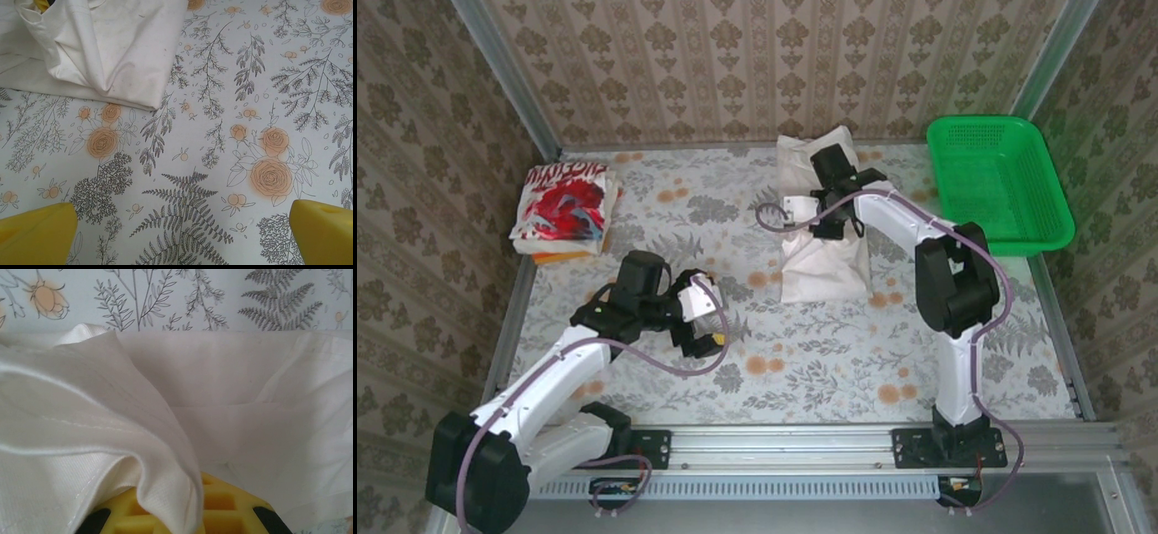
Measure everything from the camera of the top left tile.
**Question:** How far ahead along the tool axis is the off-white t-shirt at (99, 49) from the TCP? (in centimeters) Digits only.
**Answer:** 23.0

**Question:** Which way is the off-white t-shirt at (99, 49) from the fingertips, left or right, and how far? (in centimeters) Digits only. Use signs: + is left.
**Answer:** 10.7

